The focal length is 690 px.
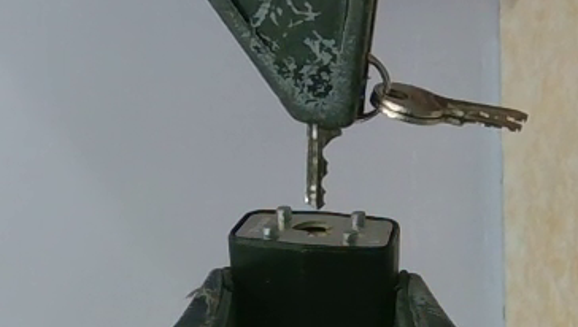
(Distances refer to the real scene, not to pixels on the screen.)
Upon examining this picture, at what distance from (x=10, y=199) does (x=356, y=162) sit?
1.130ft

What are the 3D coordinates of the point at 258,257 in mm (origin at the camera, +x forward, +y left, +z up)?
(133, 6, -18)

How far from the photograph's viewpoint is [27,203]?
2.155ft

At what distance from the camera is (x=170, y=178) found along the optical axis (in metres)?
0.689

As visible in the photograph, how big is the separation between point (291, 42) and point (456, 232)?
648mm

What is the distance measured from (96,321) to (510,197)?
435 millimetres

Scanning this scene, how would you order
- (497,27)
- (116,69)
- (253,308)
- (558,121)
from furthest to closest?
(497,27)
(116,69)
(558,121)
(253,308)

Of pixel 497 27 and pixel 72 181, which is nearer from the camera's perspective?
pixel 72 181

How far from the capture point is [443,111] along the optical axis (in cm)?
13.6

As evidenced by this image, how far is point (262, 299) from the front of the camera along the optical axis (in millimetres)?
134

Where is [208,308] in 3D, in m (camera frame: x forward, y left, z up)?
(0.115, 0.013, -0.024)

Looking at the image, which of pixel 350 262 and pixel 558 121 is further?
pixel 558 121

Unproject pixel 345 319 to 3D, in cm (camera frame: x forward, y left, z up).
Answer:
(13.0, -1.1, -3.0)

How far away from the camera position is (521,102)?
716 mm

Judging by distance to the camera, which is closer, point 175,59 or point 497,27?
point 175,59

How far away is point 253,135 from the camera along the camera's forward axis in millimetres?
716

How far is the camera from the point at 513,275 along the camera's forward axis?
68.8 cm

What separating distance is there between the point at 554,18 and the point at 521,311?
0.961 feet

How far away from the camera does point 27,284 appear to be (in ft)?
2.104

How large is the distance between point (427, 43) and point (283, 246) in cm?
68.8

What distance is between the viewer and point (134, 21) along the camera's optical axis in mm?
715

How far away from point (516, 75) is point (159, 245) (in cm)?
41.5

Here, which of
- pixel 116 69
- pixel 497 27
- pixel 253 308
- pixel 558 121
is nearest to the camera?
pixel 253 308
